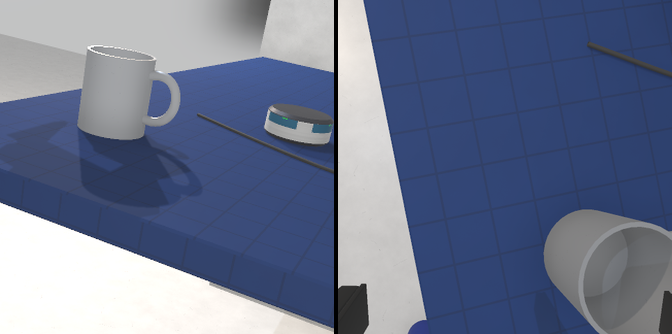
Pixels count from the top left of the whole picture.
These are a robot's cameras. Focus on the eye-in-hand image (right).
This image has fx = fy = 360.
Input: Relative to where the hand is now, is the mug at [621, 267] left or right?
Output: right
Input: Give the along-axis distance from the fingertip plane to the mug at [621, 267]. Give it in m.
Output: 0.186
